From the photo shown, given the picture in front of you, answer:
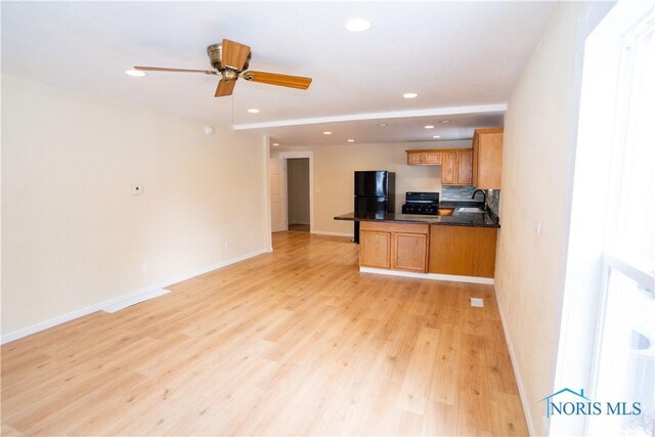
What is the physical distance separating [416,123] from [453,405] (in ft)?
12.4

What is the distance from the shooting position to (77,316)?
331 centimetres

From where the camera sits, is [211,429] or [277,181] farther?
[277,181]

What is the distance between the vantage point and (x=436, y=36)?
2080 millimetres

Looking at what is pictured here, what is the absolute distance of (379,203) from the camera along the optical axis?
7.03m

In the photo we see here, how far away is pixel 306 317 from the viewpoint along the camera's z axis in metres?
3.32

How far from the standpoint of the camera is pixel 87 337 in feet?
9.55

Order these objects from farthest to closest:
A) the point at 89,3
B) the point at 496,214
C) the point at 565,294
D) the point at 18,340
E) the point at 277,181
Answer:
the point at 277,181
the point at 496,214
the point at 18,340
the point at 89,3
the point at 565,294

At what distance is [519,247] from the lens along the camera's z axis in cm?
249

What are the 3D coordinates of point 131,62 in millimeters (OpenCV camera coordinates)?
(-1546, -1227, 2525)

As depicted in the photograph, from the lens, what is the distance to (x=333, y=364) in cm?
246

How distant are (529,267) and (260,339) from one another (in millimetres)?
2202

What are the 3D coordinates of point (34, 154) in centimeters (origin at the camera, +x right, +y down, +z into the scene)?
(-269, -59, 293)

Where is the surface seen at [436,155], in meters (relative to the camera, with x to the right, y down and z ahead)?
(2.09, -1.22, 6.14)

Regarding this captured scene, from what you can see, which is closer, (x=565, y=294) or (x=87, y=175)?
(x=565, y=294)

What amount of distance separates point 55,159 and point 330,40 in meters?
2.88

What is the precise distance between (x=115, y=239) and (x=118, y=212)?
0.32 meters

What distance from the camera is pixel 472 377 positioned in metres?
2.29

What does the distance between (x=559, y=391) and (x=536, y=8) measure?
1925 mm

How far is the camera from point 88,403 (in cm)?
204

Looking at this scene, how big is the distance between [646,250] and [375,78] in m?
2.36

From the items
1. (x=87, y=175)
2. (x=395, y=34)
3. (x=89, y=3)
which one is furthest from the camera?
(x=87, y=175)

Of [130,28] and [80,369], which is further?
[80,369]
